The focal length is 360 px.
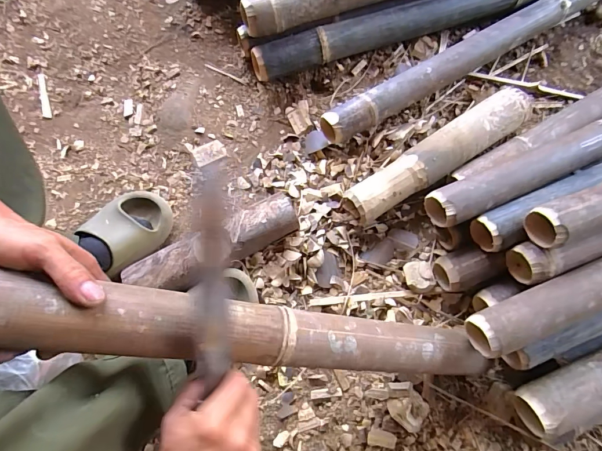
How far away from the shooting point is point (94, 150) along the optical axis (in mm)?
636

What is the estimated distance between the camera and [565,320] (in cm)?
42.9

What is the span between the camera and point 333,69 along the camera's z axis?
0.684 meters

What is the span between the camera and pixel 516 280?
0.502 metres

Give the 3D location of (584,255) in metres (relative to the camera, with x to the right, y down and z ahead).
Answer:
(0.374, 0.039, 0.468)

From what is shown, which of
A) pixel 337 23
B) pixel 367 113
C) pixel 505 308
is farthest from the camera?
pixel 337 23

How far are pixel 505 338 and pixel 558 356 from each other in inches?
5.80

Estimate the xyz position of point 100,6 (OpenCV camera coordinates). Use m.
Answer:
(-0.401, -0.441, 0.707)

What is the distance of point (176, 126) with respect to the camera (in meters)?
0.635

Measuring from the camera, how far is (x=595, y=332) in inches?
18.52

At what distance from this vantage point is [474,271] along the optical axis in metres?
0.514

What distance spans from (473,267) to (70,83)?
786 millimetres

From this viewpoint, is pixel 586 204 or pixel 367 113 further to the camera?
pixel 367 113

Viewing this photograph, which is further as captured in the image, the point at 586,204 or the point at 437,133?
the point at 437,133

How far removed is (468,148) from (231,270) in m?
0.426

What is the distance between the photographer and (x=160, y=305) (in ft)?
1.008

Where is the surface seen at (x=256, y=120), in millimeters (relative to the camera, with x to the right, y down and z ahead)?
(-84, -196, 660)

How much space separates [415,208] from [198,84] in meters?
0.458

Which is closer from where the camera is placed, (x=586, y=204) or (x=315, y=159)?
(x=586, y=204)

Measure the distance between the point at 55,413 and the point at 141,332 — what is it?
7.3 centimetres

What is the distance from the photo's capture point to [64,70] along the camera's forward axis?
686 mm

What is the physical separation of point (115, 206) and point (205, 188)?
0.468 ft

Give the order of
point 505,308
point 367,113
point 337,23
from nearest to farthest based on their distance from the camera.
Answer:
point 505,308
point 367,113
point 337,23
